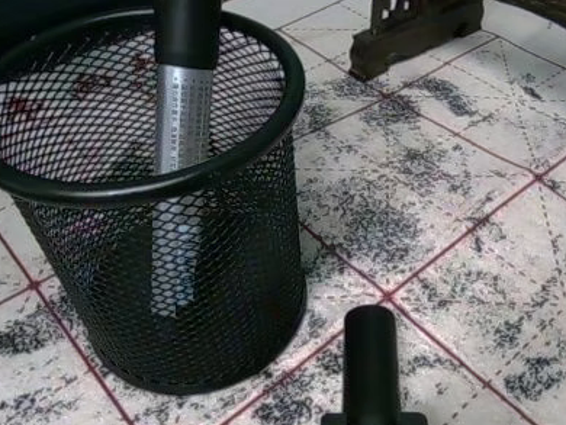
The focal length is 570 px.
[request] Need depth of the marker from the camera. Measure in cm.
[reply] 16.3
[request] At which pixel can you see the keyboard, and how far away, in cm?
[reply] keyboard not visible
[request] Locate the pen holder and estimate the distance from the camera (cm).
[reply] (199, 280), 16.1 cm
[request] So how far is the surface at (347, 96) from the surface at (476, 95)? Measure in cm.
[reply] 7.2
